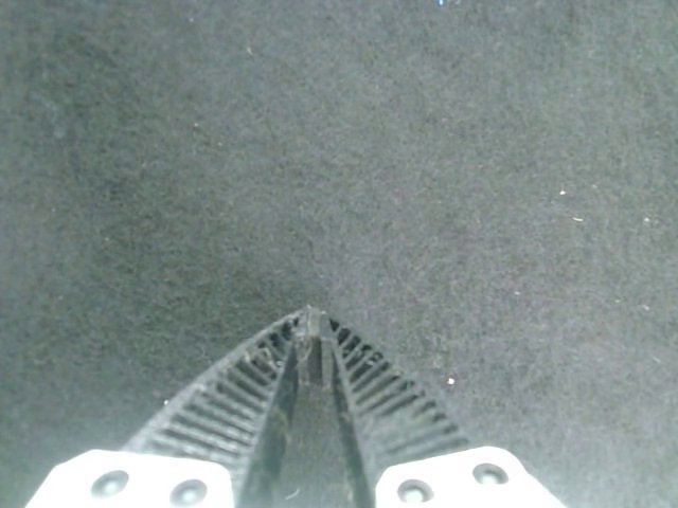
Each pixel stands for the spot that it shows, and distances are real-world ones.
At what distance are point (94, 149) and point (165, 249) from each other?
42mm

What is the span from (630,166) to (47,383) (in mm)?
194

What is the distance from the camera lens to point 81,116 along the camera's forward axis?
16.2 cm

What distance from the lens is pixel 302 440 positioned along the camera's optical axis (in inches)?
5.58

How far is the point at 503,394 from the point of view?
14.3cm

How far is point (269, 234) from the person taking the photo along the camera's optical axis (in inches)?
6.05

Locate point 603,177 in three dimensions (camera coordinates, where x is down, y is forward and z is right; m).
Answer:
(-0.022, 0.150, 0.084)

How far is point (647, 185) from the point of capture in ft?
0.488

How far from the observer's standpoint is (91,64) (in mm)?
164

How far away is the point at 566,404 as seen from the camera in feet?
0.465

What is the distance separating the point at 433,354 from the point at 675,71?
0.119m

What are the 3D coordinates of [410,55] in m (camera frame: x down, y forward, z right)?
(-0.063, 0.159, 0.025)

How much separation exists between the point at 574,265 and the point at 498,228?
2.5 centimetres

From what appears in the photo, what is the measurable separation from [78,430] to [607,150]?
0.185 metres

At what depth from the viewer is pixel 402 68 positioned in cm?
15.8

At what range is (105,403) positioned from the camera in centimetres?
14.9

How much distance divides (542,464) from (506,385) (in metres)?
0.024

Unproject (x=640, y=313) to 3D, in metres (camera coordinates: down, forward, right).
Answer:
(0.020, 0.144, 0.091)
